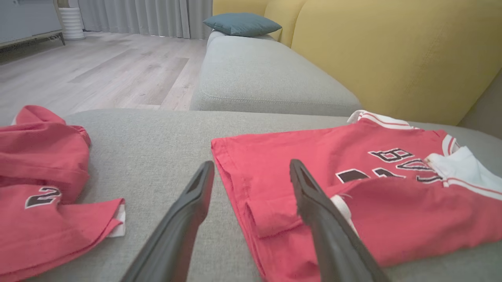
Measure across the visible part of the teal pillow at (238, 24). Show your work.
True size: about 61.1 cm
Endpoints: (206, 24), (279, 24)
Apparent size = 279 - 206 = 73 px
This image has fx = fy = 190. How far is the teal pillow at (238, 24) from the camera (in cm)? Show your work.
Distance = focal length * true size / apparent size = 190 * 61.1 / 73 = 159.0 cm
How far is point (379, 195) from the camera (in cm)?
18.6
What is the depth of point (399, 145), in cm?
31.4
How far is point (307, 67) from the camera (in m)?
0.82
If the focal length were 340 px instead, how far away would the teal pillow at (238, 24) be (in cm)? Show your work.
Distance = focal length * true size / apparent size = 340 * 61.1 / 73 = 284.6 cm
